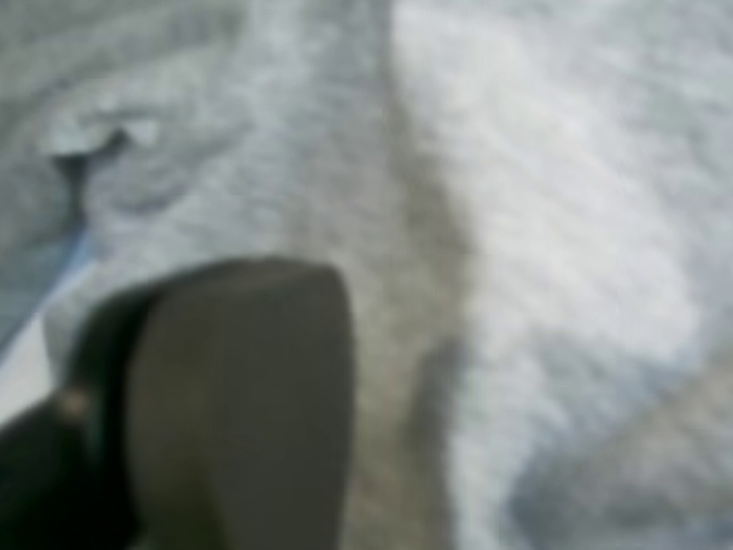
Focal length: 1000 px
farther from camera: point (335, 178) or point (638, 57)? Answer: Point (335, 178)
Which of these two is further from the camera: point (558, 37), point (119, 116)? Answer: Point (119, 116)
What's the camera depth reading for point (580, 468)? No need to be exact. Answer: About 11 centimeters
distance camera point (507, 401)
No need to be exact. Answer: About 12 centimeters
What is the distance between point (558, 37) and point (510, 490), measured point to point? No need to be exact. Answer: About 6 centimeters
